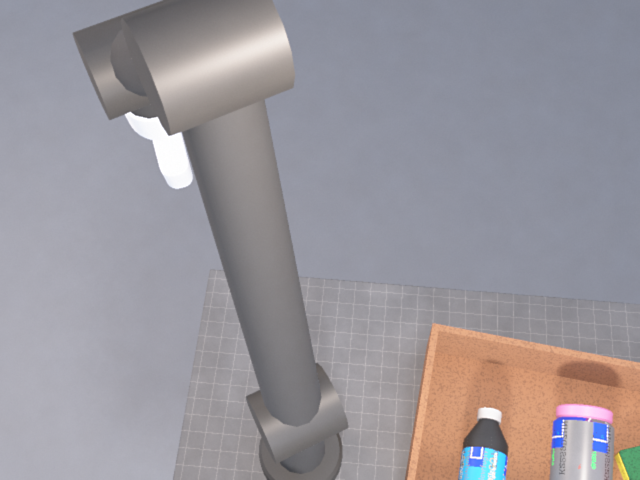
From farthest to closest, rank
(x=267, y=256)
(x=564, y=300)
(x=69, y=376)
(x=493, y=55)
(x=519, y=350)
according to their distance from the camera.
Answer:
(x=493, y=55)
(x=69, y=376)
(x=564, y=300)
(x=519, y=350)
(x=267, y=256)

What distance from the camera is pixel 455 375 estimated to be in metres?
1.140

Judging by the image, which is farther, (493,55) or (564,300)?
(493,55)

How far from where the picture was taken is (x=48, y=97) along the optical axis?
2163mm

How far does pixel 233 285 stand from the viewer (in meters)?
0.711

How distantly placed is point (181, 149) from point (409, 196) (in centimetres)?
119.3

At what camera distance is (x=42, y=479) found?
1.694m

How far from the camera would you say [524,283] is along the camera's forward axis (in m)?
1.896

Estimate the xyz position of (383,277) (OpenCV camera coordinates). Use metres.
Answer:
(0.143, 0.084, 1.906)

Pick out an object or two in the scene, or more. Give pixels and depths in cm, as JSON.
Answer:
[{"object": "bottle", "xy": [484, 449], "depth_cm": 103.5}]

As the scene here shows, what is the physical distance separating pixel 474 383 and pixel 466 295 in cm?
13.1

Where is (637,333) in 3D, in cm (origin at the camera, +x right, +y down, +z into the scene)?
(43.8, 12.9, 117.0)

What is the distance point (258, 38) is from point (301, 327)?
1.070 feet

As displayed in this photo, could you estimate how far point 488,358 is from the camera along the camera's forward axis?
1.137 meters

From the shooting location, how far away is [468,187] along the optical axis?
2020 millimetres

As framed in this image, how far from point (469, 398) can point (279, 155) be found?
1.075m

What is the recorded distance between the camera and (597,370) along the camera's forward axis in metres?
1.096

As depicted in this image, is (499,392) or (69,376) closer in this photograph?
(499,392)
